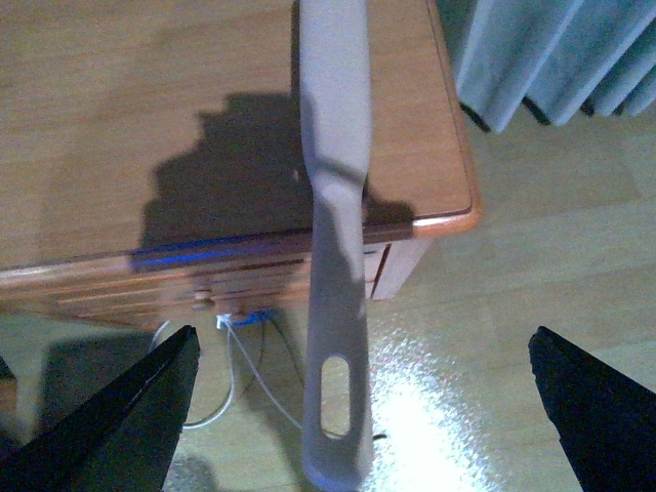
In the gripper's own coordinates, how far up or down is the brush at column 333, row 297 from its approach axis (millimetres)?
33 down
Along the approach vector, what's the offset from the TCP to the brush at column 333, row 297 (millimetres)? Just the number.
63
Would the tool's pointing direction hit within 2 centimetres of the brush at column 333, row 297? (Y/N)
N
